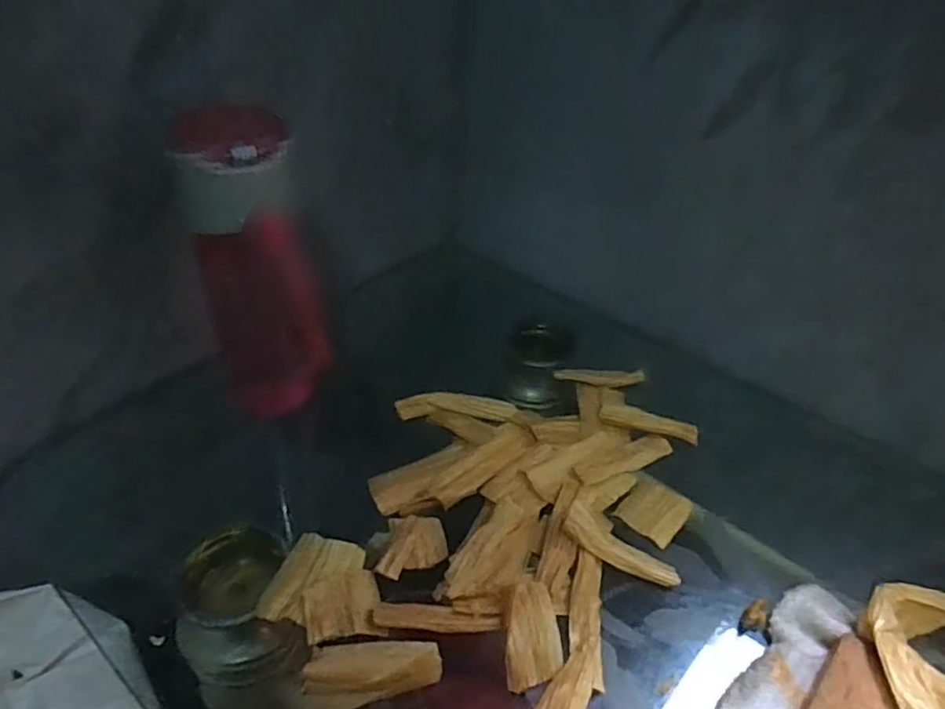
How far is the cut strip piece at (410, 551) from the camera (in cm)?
39.9
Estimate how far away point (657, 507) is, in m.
0.44
